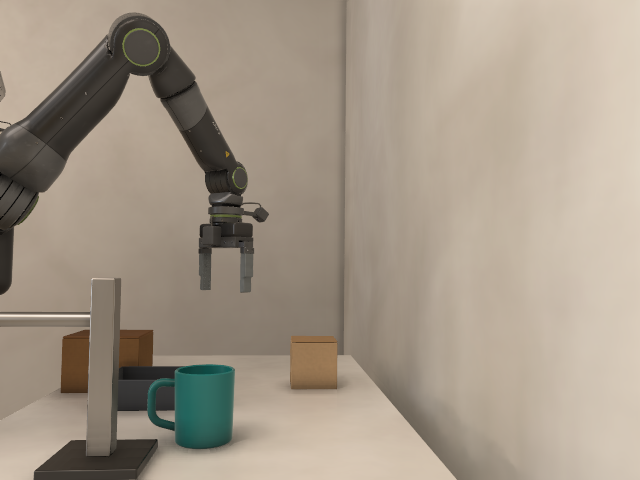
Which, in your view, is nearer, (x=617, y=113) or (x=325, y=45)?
(x=617, y=113)

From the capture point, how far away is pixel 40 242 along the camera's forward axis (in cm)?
219.5

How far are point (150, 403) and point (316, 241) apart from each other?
1.57 m

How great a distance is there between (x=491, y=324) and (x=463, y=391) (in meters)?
0.15

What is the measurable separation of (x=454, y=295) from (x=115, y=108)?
6.016 feet

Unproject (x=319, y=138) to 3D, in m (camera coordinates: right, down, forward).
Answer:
(-0.002, -0.420, 2.302)

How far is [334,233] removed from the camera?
228.6cm

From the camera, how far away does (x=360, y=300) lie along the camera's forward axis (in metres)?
1.83

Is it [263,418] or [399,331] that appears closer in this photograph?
[263,418]

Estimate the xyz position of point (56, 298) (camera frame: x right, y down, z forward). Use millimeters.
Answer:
(-1038, 230, 2189)

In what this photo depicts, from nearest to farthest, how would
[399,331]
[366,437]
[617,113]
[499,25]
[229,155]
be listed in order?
1. [617,113]
2. [499,25]
3. [366,437]
4. [229,155]
5. [399,331]

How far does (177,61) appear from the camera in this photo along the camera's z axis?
37.26 inches

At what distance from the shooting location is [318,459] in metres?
0.68

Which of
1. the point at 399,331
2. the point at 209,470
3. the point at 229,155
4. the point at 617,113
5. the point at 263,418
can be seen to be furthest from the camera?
the point at 399,331

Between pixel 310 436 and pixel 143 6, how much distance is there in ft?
6.78

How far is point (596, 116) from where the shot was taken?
1.585 ft

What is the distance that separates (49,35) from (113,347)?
203.2cm

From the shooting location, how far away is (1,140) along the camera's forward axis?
35.41 inches

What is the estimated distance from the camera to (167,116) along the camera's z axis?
2259 mm

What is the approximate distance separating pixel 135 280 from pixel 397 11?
1466mm

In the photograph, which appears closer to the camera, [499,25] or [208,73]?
[499,25]

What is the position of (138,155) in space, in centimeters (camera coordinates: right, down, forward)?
(-73.2, -34.1, 224.2)

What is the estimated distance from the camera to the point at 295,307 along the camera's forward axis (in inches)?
88.91
